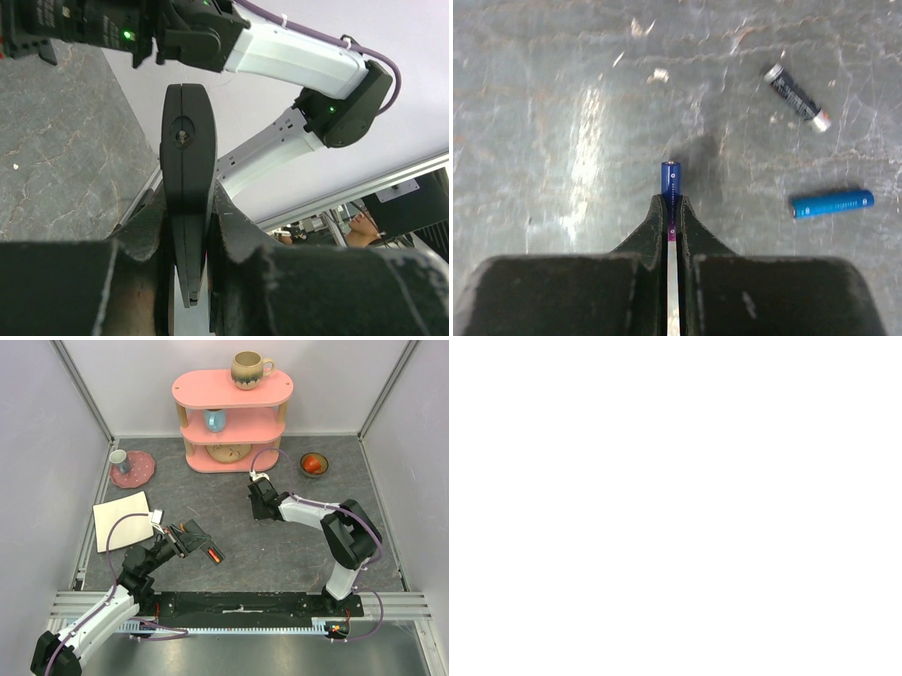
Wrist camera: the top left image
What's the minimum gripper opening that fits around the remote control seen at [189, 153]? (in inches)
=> 0.5 inches.
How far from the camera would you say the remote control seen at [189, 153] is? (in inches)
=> 3.1 inches.
